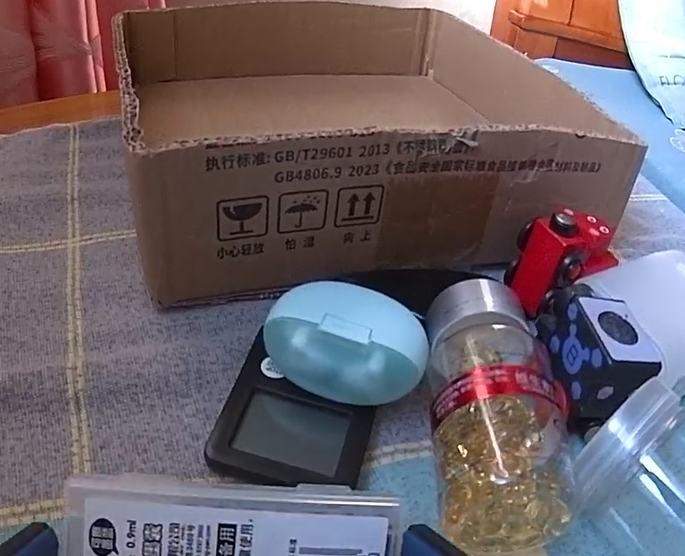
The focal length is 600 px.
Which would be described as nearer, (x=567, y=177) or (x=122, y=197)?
(x=567, y=177)

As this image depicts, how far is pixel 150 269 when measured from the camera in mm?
230

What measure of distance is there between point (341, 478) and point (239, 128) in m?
0.240

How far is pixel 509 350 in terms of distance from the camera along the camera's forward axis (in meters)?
0.194

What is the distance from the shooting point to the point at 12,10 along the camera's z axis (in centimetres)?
43.2

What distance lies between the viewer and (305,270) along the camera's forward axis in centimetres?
25.7

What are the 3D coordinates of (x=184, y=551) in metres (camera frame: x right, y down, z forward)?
(-0.035, 0.062, 0.123)

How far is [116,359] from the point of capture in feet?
0.705

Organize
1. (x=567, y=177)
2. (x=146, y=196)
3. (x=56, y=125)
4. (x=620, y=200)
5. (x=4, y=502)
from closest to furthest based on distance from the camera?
(x=4, y=502) → (x=146, y=196) → (x=567, y=177) → (x=620, y=200) → (x=56, y=125)

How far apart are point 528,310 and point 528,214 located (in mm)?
47

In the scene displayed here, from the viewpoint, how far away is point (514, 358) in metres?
0.190

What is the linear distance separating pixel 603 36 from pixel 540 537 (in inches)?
46.92

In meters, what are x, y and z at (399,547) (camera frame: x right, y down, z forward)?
(0.015, 0.063, 0.133)

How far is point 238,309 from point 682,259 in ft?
0.726

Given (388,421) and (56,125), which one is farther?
(56,125)

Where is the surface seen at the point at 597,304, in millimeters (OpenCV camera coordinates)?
(97, 7, 214)

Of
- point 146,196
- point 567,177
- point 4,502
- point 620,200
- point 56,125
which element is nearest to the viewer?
point 4,502

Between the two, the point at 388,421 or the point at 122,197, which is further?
the point at 122,197

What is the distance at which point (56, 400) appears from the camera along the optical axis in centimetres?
20.0

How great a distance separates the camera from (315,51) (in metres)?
0.449

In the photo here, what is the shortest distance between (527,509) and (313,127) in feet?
0.898

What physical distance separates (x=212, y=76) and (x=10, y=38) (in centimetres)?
19.6

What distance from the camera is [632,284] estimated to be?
24.6 centimetres
